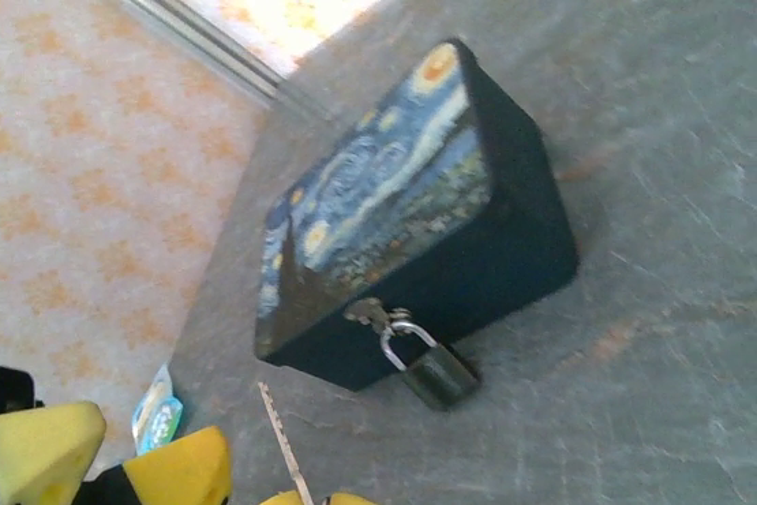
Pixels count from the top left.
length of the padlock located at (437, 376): 5.4 cm
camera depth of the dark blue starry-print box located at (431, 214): 23.3 cm
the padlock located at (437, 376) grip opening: 2.9 cm
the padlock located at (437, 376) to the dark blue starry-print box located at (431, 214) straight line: 8.4 cm
